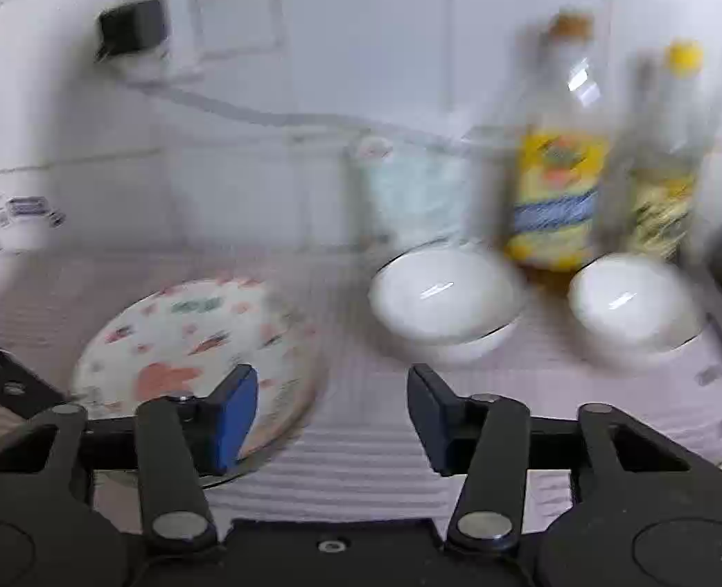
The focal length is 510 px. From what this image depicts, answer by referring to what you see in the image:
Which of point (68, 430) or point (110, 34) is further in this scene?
point (110, 34)

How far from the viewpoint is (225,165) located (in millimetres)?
473

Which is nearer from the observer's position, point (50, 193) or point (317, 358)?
point (317, 358)

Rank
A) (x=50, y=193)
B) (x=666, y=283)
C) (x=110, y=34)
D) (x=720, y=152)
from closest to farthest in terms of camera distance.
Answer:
(x=110, y=34)
(x=666, y=283)
(x=720, y=152)
(x=50, y=193)

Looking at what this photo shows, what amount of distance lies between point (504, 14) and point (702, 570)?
0.421 m

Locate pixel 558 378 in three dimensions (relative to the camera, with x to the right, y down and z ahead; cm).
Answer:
(15.2, 6.6, 37.5)

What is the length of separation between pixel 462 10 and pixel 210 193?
295mm

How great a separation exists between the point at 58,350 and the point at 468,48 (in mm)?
453

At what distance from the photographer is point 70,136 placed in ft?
1.478

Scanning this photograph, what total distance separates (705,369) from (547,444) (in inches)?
14.95

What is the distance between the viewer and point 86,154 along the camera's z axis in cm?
46.4

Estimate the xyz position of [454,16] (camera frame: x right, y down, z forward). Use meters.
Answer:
(0.078, -0.223, 0.372)

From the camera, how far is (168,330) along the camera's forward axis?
0.400 m

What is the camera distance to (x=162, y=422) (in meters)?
0.086

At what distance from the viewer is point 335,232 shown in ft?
1.698

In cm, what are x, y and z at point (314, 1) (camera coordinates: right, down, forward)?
(-3.6, -23.5, 36.8)

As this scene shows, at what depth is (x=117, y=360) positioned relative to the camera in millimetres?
374

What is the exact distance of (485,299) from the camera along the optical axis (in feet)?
1.363

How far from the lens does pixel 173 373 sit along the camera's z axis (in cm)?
37.6

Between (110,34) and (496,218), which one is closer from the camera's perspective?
(110,34)

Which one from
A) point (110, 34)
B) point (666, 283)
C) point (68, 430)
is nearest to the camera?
point (68, 430)

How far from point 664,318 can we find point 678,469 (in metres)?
0.370

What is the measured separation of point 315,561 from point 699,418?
388 mm
